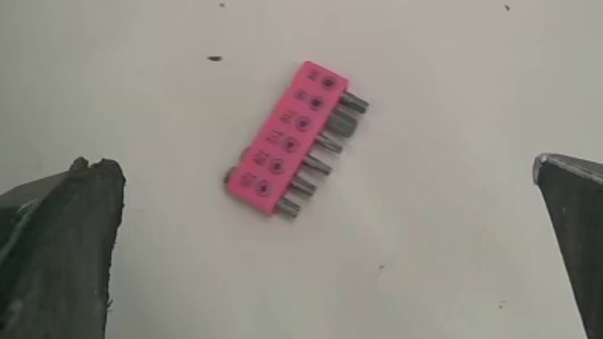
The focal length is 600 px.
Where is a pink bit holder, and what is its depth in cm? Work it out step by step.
Position in the image: (315, 110)
Endpoints: (255, 207), (344, 77)
Span in the image = √((344 - 255)² + (207 - 77)²) = 158 px
Real span ≈ 4.7 cm
Distance from the camera = focal length × real span / span in the image = 600 × 4.7 / 158 = 17.8 cm
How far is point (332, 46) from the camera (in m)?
0.19
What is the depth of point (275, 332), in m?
0.16
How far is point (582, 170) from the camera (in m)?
0.09
